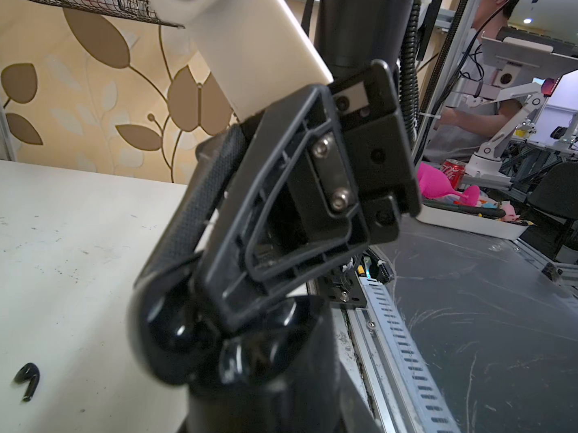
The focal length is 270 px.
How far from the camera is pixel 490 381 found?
1.066ft

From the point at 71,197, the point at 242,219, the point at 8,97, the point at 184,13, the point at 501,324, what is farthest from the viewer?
the point at 8,97

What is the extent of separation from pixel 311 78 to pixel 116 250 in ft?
1.361

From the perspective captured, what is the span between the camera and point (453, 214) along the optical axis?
2.213 feet

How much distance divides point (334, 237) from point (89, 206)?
22.15 inches

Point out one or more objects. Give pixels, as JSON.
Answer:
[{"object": "glossy black charging case", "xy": [186, 343]}]

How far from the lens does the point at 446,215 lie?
677mm

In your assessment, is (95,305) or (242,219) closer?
(242,219)

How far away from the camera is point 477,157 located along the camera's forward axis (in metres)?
1.136

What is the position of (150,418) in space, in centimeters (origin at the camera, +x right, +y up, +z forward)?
(-12.2, -16.6, 23.3)

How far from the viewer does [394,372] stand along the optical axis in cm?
31.2

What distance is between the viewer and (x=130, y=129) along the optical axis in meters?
0.665

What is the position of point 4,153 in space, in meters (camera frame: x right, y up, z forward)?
(-0.698, 0.145, 0.644)

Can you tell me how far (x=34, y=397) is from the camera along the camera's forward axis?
0.751 ft

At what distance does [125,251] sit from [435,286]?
1.672ft

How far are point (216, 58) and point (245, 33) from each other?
0.059 ft

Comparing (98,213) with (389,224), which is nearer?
(389,224)

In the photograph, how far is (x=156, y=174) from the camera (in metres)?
0.717
